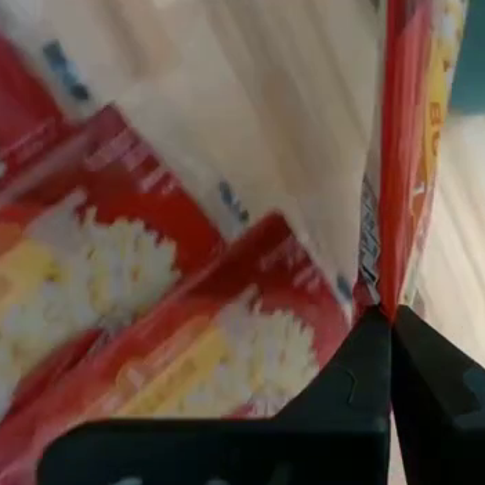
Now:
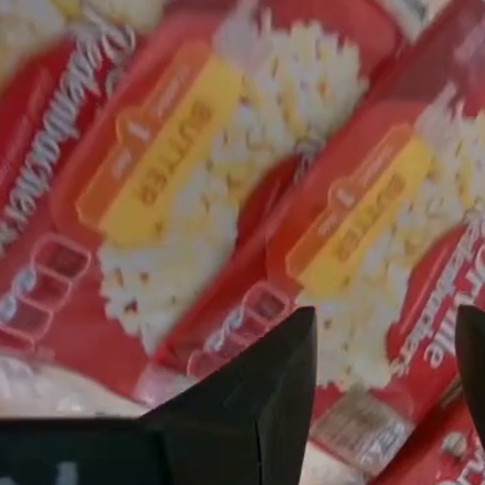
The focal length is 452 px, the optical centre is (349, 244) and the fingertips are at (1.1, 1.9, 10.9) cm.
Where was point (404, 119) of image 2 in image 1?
[206, 310]
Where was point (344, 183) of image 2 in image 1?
[138, 364]
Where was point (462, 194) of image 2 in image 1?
[252, 377]
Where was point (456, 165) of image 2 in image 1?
[250, 352]
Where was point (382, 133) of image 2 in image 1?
[183, 321]
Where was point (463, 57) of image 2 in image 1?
[267, 264]
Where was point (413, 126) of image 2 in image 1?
[214, 317]
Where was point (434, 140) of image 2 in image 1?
[232, 330]
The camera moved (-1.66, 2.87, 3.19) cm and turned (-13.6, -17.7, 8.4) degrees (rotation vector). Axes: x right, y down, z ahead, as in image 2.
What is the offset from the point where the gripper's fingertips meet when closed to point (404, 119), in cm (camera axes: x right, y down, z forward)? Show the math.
In image 1: (206, 310)
Lens distortion: small
With the camera's turn undone = (206, 310) rotated by (13.6, 17.7, -8.4) degrees = (354, 210)
Shift in y = 210 - 119 = 91 px
Pixels from centre = 210 - 244 = -34 px
Depth = (focal length * move down - pixels from centre * move ahead) / shift = (452 * 2.87 - (-34) * 3.19) / 91 = (1297.24 - (-108.46)) / 91 = 1405.7 / 91 = 15.4 cm
Right of the camera = (x - centre x) * depth / focal length = (404 - 349) * 15.4 / 452 = 1.9 cm
Down from the camera = (y - centre y) * depth / focal length = (119 - 244) * 15.4 / 452 = -4.3 cm
Offset = (right, down, depth) - fingertips = (1.9, -4.3, 15.4) - (1.1, 1.9, 10.9) = (0.8, -6.2, 4.5) cm
Between the fingers? no
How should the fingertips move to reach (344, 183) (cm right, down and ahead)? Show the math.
In image 1: (138, 364)
Lens distortion: small
With the camera's turn undone = (138, 364) rotated by (13.6, 17.7, -8.4) degrees = (305, 265)
Shift in y = 265 - 183 = 82 px
Pixels from centre = 265 - 244 = 21 px
Depth = (focal length * move down - pixels from centre * move ahead) / shift = (452 * 2.87 - 21 * 3.19) / 82 = (1297.24 - 66.99) / 82 = 1230.25 / 82 = 15.0 cm
Right of the camera = (x - centre x) * depth / focal length = (344 - 349) * 15.0 / 452 = -0.2 cm
Down from the camera = (y - centre y) * depth / focal length = (183 - 244) * 15.0 / 452 = -2.0 cm
Offset = (right, down, depth) - fingertips = (-0.2, -2.0, 15.0) - (1.1, 1.9, 10.9) = (-1.3, -3.9, 4.1) cm
Between the fingers? no
